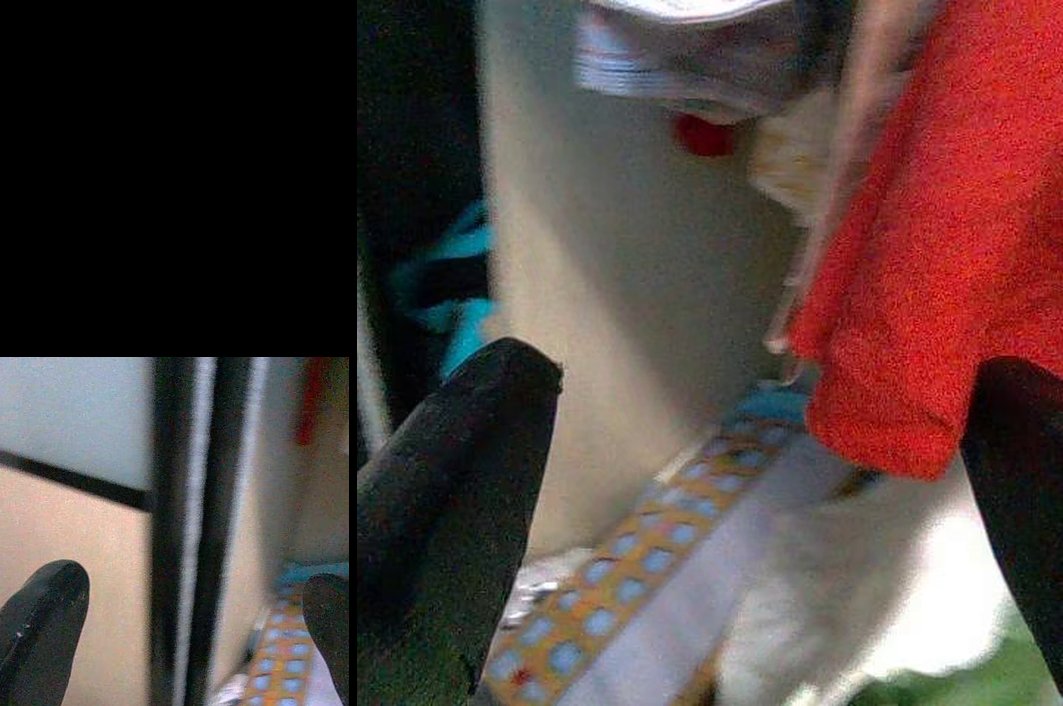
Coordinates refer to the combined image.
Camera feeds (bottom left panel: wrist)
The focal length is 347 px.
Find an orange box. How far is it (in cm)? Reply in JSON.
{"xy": [275, 696], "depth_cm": 57.5}
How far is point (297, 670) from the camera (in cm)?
59.2
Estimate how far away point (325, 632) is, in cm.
9.1
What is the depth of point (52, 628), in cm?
7.2
